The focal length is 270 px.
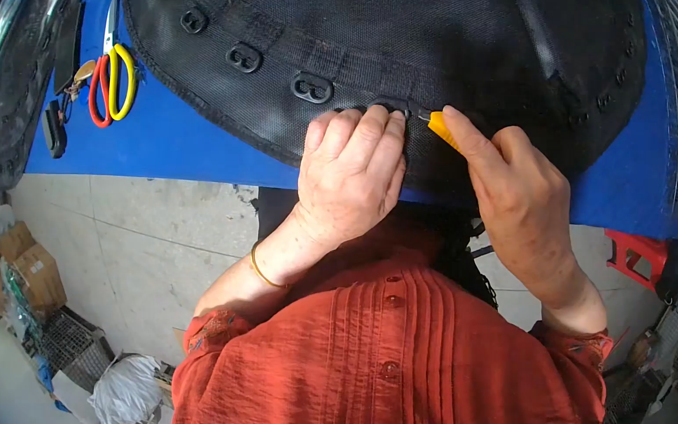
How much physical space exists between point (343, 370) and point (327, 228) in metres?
0.128

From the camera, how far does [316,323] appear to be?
0.201m

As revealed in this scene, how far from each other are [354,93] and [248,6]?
0.495 feet

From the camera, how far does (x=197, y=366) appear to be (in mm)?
191

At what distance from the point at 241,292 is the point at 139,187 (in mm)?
1163

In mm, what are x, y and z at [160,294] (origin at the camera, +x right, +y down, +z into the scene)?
(-1018, 462, 1220)

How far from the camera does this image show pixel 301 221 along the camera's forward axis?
0.866 feet

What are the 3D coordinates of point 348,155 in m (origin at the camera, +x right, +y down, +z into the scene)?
(0.008, -0.044, 0.206)

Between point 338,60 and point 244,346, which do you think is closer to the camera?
point 244,346

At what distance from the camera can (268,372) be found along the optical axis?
0.173 m

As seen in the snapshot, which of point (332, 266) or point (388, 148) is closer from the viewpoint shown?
point (388, 148)

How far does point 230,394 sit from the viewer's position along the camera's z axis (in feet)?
0.514

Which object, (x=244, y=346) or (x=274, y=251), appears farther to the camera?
(x=274, y=251)

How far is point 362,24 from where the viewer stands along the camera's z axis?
0.691 ft

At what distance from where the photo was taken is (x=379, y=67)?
22.3 centimetres

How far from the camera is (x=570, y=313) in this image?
18.9 centimetres

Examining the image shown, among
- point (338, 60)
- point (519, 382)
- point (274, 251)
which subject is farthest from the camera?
point (274, 251)

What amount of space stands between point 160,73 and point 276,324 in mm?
299

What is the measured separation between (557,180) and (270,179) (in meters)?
0.261

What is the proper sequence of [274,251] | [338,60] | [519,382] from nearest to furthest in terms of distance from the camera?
[519,382]
[338,60]
[274,251]

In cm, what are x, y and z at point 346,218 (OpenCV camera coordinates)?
(0.7, 0.6, 23.3)

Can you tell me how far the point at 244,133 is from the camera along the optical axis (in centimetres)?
25.2

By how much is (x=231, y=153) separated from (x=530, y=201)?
0.272m
